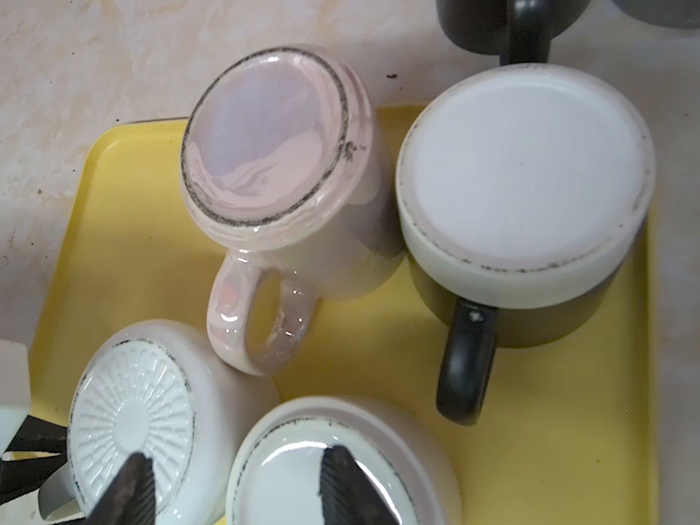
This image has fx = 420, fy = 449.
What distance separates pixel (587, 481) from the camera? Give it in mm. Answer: approx. 217 mm
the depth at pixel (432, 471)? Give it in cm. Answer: approx. 17.4 cm
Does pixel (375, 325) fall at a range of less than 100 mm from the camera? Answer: nope
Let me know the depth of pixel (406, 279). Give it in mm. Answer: approx. 254 mm
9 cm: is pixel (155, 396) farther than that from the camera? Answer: yep
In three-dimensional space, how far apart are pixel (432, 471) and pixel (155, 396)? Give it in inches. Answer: approx. 4.5 in
